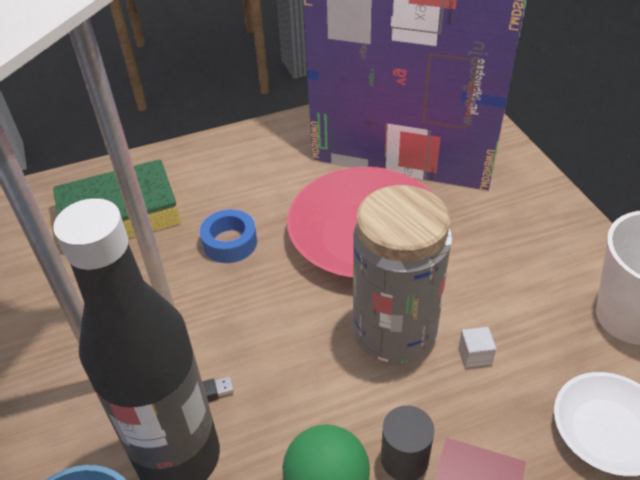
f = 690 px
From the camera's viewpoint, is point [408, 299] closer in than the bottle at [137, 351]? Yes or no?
No
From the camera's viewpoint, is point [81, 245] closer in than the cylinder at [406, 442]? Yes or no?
Yes
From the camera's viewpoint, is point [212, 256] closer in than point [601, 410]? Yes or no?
No
